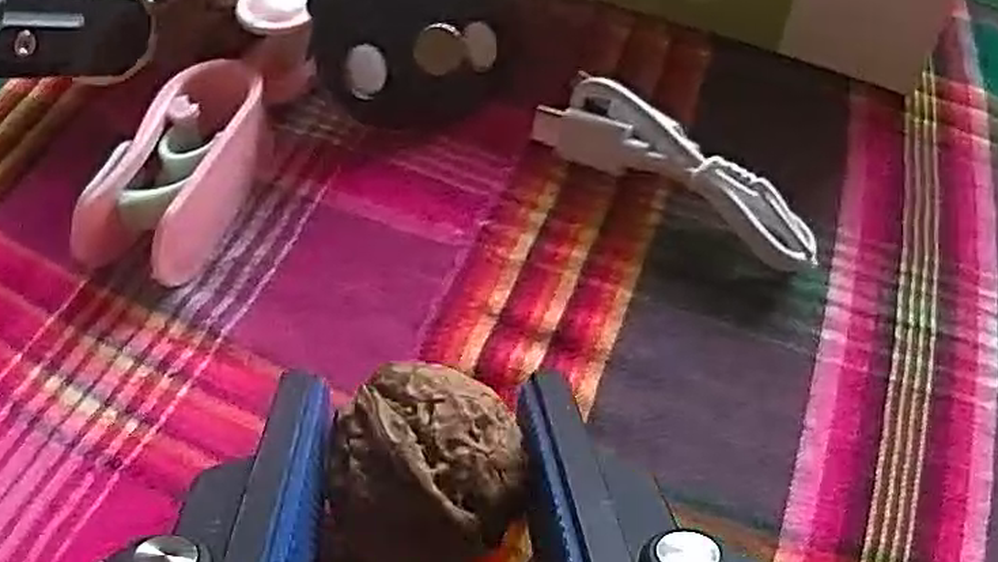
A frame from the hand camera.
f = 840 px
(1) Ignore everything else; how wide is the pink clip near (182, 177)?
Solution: 2.6 cm
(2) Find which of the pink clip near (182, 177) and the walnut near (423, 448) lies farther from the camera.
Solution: the pink clip
